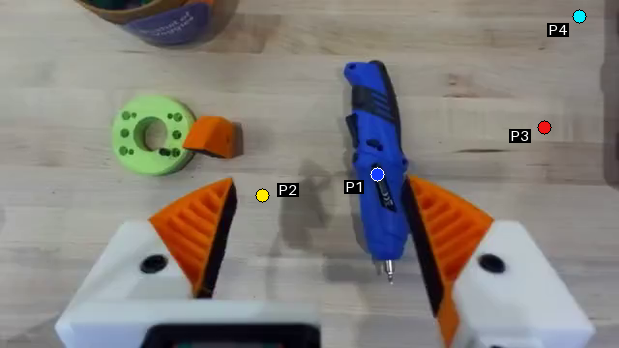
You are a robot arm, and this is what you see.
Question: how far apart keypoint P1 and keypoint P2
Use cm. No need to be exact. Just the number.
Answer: 13

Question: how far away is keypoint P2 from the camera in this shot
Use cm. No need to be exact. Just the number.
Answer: 39

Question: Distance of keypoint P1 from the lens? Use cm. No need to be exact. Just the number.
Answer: 34

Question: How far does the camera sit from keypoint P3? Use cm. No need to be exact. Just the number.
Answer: 38

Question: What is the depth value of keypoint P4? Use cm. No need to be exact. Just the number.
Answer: 39

